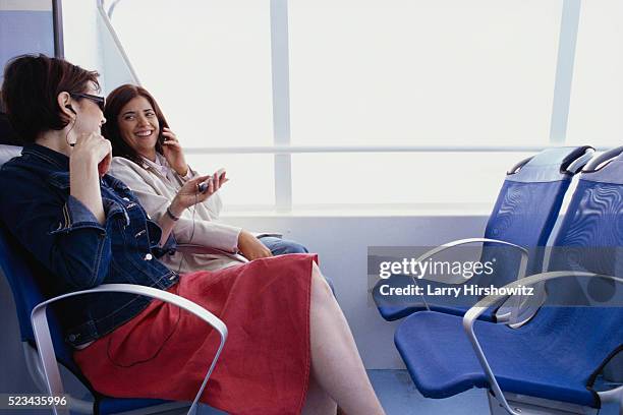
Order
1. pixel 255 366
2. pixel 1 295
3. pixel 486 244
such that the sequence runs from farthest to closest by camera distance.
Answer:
pixel 486 244, pixel 1 295, pixel 255 366

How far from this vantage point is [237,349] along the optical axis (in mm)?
1074

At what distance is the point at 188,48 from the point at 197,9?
0.22 m

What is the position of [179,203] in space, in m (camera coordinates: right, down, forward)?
(-0.48, -0.01, 1.53)

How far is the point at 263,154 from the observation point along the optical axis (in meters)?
2.32

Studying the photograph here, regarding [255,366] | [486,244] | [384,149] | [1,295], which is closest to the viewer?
[255,366]

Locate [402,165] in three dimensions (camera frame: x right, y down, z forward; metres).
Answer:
(0.53, -0.25, 2.46)

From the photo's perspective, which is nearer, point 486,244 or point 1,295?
point 1,295

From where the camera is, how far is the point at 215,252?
1756 mm

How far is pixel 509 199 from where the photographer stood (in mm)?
1786

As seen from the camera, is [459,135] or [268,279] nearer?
[268,279]

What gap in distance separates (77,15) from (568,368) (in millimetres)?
2397

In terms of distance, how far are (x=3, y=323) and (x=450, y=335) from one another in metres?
1.39

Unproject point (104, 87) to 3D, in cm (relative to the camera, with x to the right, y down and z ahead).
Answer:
(-111, -64, 226)

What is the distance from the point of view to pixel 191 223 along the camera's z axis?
5.60 feet

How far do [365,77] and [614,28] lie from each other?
4.99 feet

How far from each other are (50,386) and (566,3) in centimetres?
282

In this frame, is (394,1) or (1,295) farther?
(394,1)

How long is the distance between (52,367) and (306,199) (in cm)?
164

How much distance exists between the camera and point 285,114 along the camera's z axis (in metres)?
2.36

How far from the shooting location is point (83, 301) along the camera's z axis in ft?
3.67

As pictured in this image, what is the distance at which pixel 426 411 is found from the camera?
1782 millimetres

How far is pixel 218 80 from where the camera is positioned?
96.6 inches
